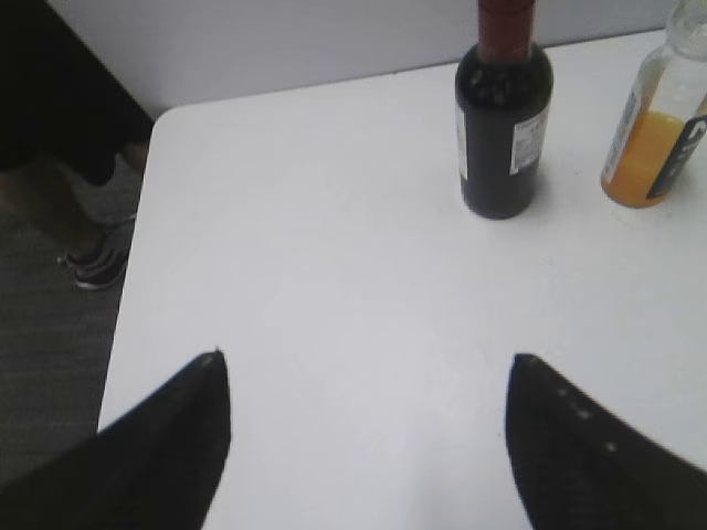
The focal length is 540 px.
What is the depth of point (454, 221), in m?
0.476
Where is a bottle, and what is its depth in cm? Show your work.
Position in the image: (504, 74)
Edges: (457, 109), (547, 109)
Size in the image = 547 − 457 = 90 px
Physical size ≈ 5.6 cm
Distance = focal length × physical size / size in the image = 540 × 5.6 / 90 = 33.6 cm
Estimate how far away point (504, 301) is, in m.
0.434
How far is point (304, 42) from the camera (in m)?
0.536
